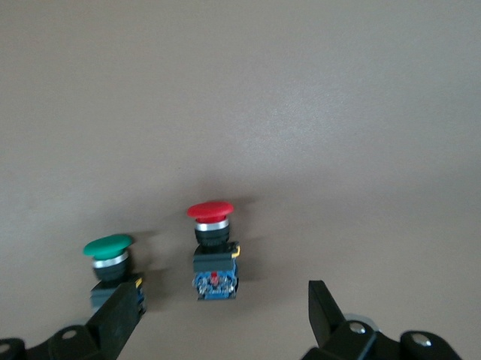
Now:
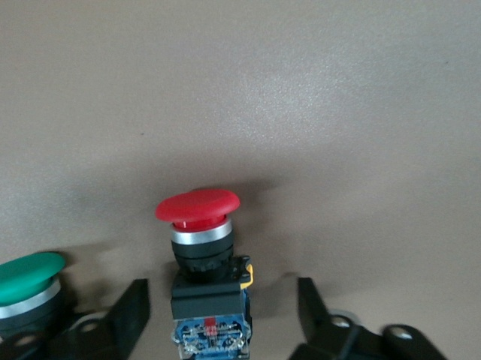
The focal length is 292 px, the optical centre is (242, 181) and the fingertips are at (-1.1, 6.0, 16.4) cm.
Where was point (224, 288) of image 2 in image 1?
[222, 256]
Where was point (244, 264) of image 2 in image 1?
[235, 245]
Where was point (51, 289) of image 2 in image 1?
[123, 255]
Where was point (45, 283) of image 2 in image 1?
[121, 251]
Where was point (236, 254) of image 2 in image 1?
[230, 241]
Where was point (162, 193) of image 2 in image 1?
[189, 203]
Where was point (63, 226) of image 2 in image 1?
[129, 220]
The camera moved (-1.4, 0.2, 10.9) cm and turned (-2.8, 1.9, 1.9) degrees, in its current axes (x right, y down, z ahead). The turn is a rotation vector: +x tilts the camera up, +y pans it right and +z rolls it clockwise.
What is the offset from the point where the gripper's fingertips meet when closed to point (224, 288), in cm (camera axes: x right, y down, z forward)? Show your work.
In image 1: (222, 256)
Lens distortion: small
Without the rotation = (222, 256) rotated by (2.8, -1.9, -1.9) degrees = (215, 242)
Parallax in y = 242 - 288 = -46 px
Pixels from centre = 242 - 181 = 61 px
Depth = (focal length * move down - pixels from centre * move ahead) / parallax = (292 * 0.2 - 61 * 10.9) / (-46) = (58.4 - 664.9) / (-46) = -606.5 / (-46) = 13.2 cm
Right of the camera = (x - centre x) * depth / focal length = (224 - 242) * 13.2 / 292 = -0.8 cm
Down from the camera = (y - centre y) * depth / focal length = (288 - 181) * 13.2 / 292 = 4.8 cm
From the fingertips = (right, down, depth) - fingertips = (-0.8, 4.8, 13.2) - (-1.1, 6.0, 16.4) = (0.3, -1.2, -3.2) cm
Between the fingers? maybe
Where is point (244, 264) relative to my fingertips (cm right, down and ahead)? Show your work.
In image 1: (235, 245)
Lens distortion: small
Without the rotation = (235, 245) rotated by (2.8, -1.9, -1.9) degrees = (227, 231)
Parallax in y = 231 - 264 = -33 px
Pixels from centre = 231 - 181 = 50 px
Depth = (focal length * move down - pixels from centre * move ahead) / parallax = (292 * 0.2 - 50 * 10.9) / (-33) = (58.4 - 545) / (-33) = -486.6 / (-33) = 14.7 cm
Right of the camera = (x - centre x) * depth / focal length = (244 - 242) * 14.7 / 292 = 0.1 cm
Down from the camera = (y - centre y) * depth / focal length = (264 - 181) * 14.7 / 292 = 4.2 cm
From the fingertips = (right, down, depth) - fingertips = (0.1, 4.2, 14.7) - (-1.1, 6.0, 16.4) = (1.2, -1.8, -1.7) cm
Between the fingers? no
